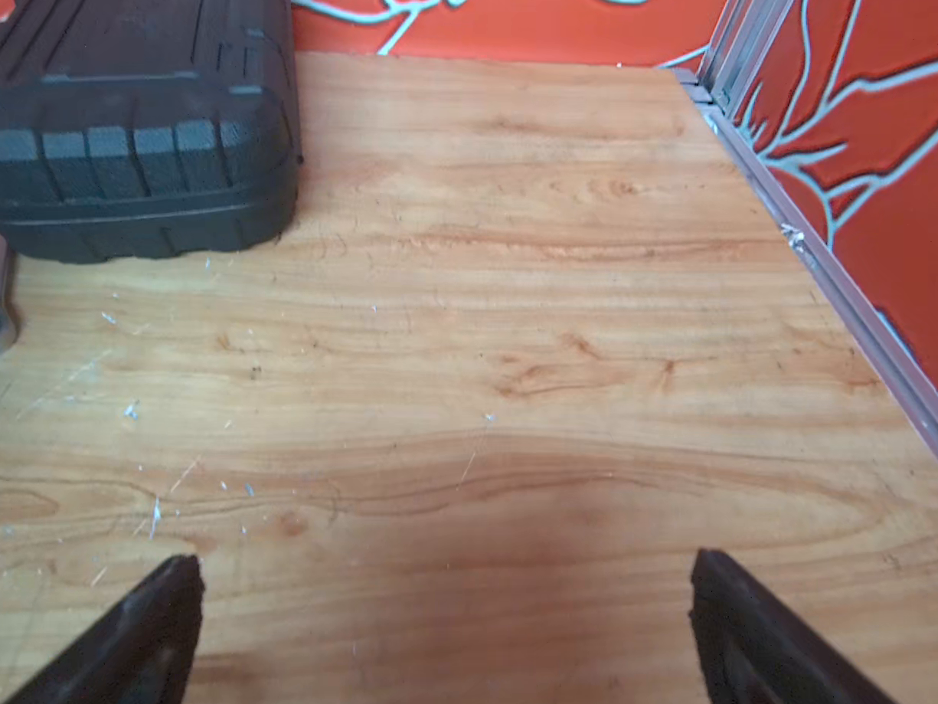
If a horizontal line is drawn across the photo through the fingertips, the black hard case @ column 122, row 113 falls above it.
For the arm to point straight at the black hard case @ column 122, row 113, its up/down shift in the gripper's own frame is 54 mm up.
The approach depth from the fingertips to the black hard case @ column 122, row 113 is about 155 mm.
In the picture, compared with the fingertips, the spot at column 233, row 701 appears lower.
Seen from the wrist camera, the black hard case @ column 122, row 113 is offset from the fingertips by 135 mm to the left.
